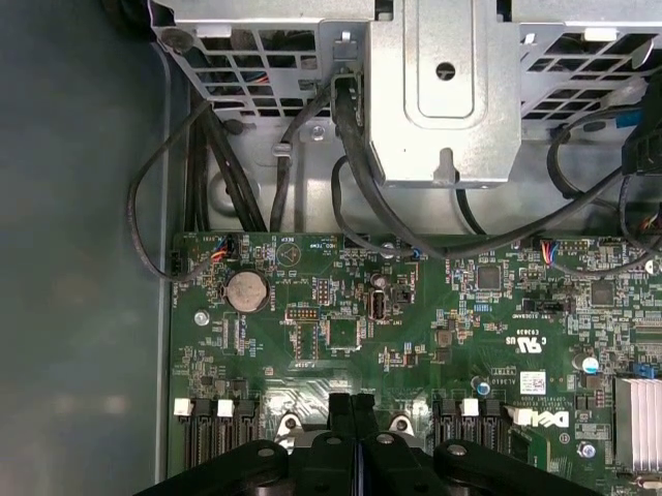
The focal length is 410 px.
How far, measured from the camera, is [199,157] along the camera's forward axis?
228 mm

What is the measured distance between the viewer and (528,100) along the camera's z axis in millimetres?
194

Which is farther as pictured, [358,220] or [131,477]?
[358,220]

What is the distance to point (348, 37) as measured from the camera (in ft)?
0.467

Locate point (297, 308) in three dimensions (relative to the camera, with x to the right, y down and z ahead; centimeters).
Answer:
(-1.6, 2.8, 21.0)

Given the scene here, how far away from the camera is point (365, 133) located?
5.48 inches

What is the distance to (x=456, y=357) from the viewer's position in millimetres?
208

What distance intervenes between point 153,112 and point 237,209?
0.202ft

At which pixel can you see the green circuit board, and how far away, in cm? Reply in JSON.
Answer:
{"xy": [311, 346], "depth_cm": 20.9}

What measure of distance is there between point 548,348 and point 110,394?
20.3cm

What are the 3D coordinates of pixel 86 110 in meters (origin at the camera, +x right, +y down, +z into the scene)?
(-0.083, -0.049, 0.140)

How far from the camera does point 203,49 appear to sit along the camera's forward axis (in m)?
0.153

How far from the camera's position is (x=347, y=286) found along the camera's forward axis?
0.689 ft

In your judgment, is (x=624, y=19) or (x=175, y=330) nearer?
(x=624, y=19)

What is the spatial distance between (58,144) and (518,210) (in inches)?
8.36

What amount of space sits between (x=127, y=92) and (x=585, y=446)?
0.885 feet

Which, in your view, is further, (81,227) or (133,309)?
(133,309)

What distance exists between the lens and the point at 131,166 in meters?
0.173
